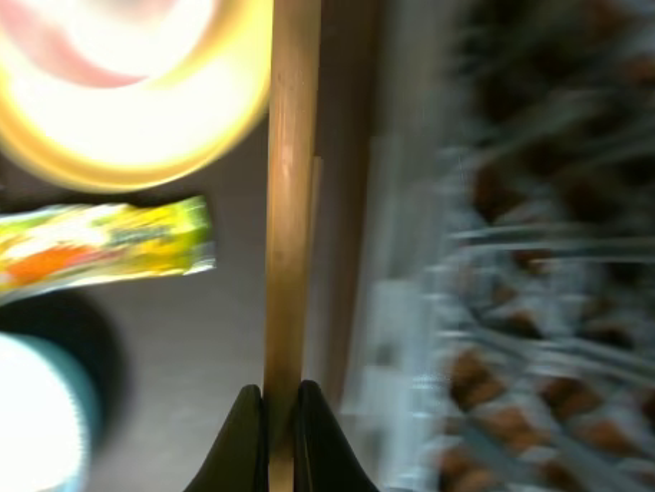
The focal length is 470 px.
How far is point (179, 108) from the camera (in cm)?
27.4
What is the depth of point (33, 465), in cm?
27.2
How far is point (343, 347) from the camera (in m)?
0.270
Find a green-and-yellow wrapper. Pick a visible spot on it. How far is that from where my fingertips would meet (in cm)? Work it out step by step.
Where the fingertips would meet: pixel (269, 425), depth ≈ 9.5 cm
Green-and-yellow wrapper: pixel (53, 248), depth ≈ 26.9 cm
Forward = object depth - fingertip depth = 26.9 - 9.5 = 17.4 cm
Right of the fingertips ≈ -12.6 cm
Down from the fingertips ≈ -3.8 cm
Total distance = sqrt(forward^2 + right^2 + down^2) = sqrt(17.4^2 + (-12.6)^2 + (-3.8)^2) = 21.8 cm
